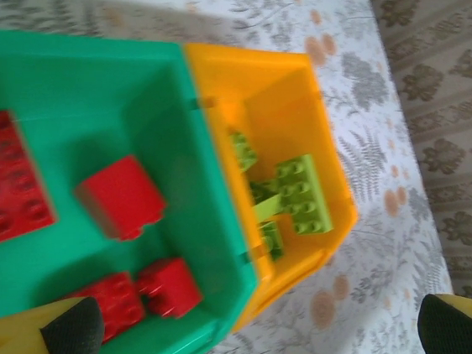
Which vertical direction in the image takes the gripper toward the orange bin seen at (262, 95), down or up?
up
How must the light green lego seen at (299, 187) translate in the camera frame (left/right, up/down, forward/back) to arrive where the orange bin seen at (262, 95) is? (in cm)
2.8 to the left / 8.1 up / 2.5 forward
